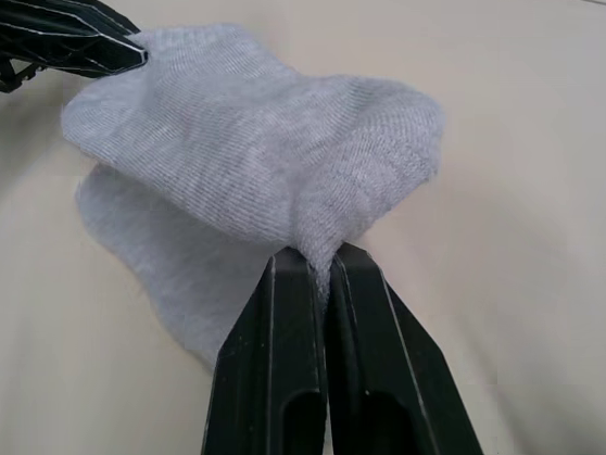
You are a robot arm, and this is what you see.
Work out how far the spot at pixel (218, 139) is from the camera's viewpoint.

11.9cm

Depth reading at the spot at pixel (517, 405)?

13.5cm

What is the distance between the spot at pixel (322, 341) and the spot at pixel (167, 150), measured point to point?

9.0cm

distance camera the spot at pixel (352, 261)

7.7cm

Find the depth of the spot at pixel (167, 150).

13.0cm

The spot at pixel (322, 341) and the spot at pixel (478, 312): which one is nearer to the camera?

the spot at pixel (322, 341)

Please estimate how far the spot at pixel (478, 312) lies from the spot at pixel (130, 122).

14.3cm

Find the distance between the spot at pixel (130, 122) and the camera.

15.2cm

